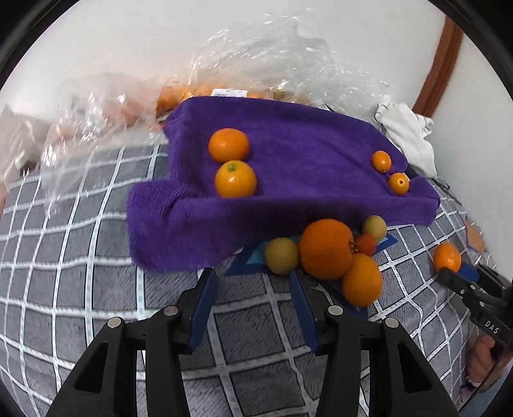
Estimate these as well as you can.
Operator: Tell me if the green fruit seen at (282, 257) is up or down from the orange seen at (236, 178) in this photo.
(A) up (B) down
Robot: B
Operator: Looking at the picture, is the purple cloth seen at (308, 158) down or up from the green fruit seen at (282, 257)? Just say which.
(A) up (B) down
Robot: A
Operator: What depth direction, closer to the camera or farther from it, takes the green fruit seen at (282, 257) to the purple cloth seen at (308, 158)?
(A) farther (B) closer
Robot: A
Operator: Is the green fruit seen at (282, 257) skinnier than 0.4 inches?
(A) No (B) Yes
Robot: A
